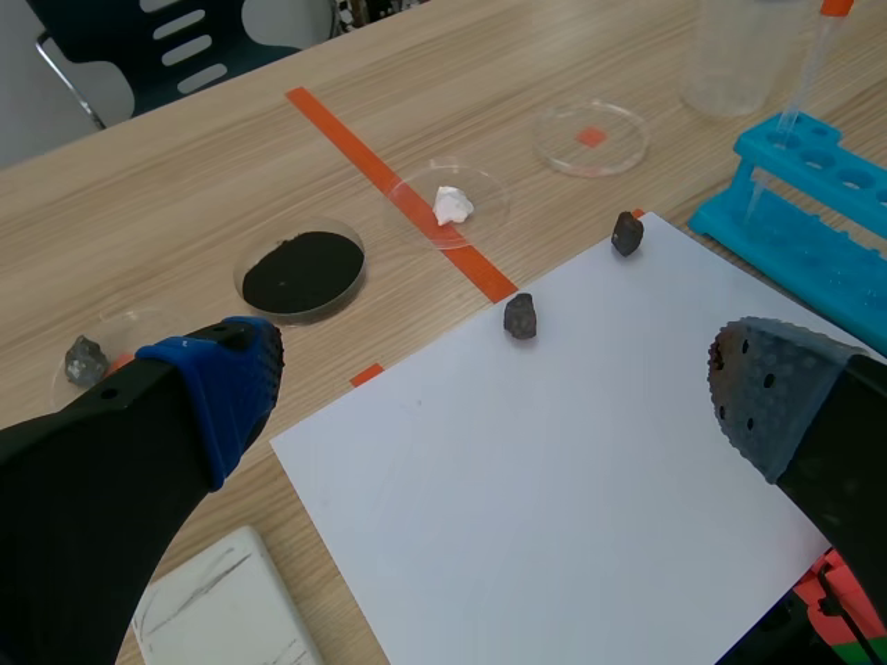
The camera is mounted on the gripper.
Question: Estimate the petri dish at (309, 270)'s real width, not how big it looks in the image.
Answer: 9.1 centimetres

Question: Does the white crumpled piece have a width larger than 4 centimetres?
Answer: No

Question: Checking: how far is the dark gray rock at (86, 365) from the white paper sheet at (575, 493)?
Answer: 28.5 centimetres

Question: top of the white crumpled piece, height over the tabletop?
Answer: 1.7 centimetres

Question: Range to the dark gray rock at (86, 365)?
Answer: 31.5 centimetres

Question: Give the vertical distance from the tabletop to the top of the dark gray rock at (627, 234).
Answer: 2.1 centimetres

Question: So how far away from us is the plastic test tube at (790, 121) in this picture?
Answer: 30.6 centimetres

